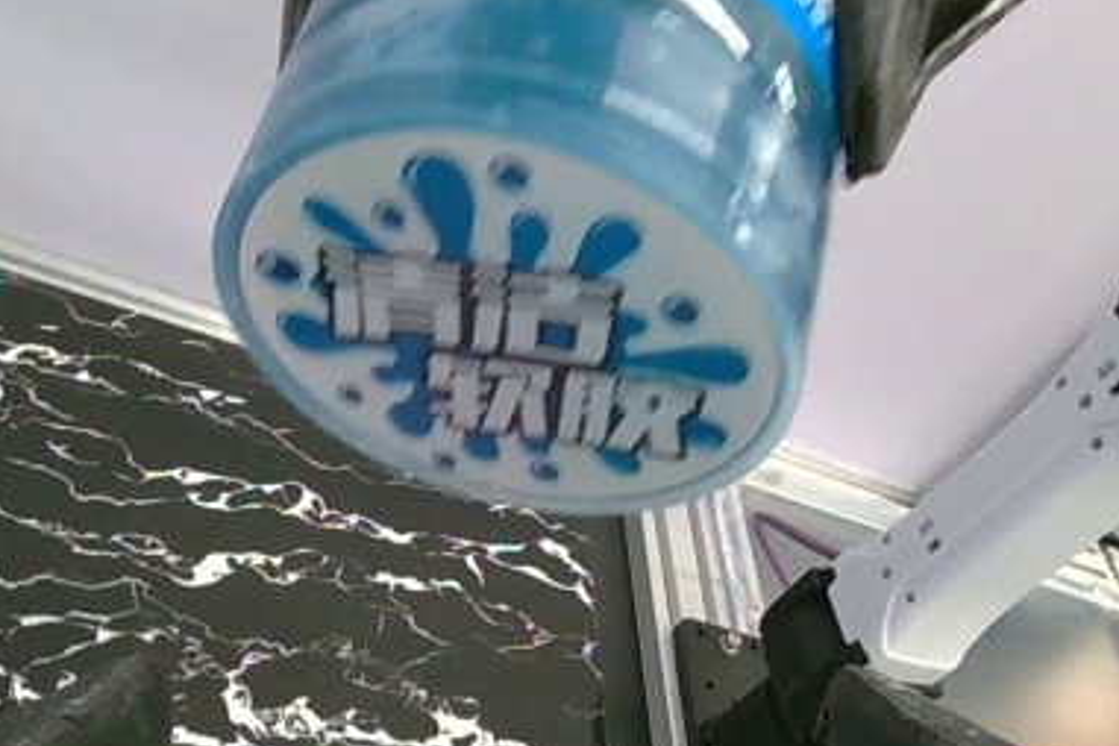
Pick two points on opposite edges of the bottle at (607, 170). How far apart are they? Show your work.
Physical size ≈ 6.0 cm
Endpoints: (242, 170), (832, 170)
Size in the image = 832 - 242 = 590 px
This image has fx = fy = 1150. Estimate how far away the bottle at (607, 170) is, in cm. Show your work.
Depth = focal length * physical size / size in the image = 1150 * 6.0 / 590 = 11.7 cm
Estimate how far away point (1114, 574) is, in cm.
102.4
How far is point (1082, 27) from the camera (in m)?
0.691
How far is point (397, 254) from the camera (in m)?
0.112
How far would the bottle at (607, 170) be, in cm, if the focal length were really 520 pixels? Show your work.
Depth = focal length * physical size / size in the image = 520 * 6.0 / 590 = 5.3 cm
